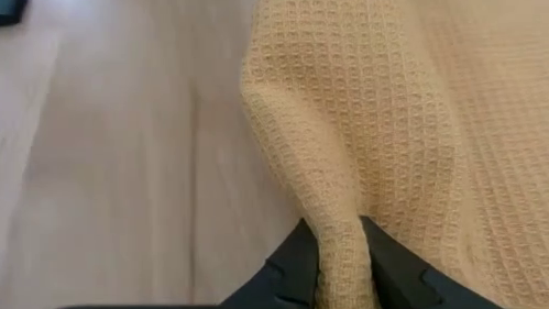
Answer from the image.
What's the z-distance of the surface at (x=481, y=251) from the camera?
Roughly 0.101 m
How far from the camera would you say the surface at (x=384, y=149) is?
Roughly 0.105 m
If I'm looking through this camera, how far away is the surface at (x=31, y=46)?
Roughly 0.172 m
What distance separates the surface at (x=442, y=107) from the camera?
Roughly 0.107 m
Camera-to-surface at (x=387, y=122) range?
Roughly 0.106 m
